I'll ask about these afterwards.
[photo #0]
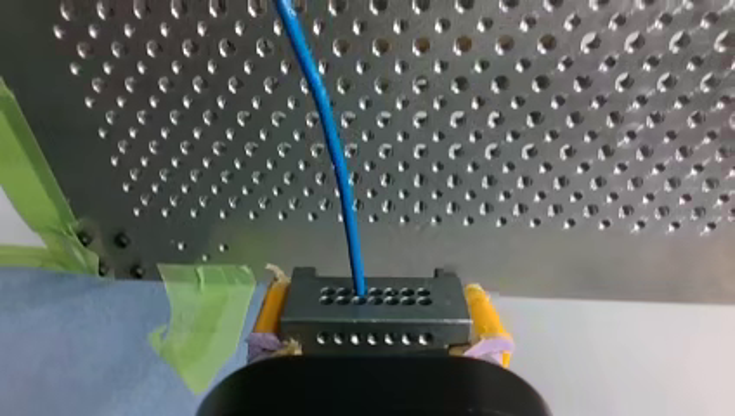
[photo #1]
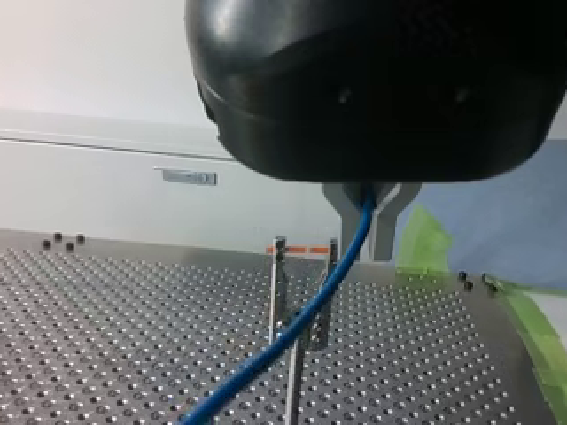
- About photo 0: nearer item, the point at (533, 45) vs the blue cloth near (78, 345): The point at (533, 45)
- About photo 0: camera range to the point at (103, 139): 31.9 cm
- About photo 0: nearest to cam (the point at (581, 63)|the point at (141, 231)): The point at (581, 63)
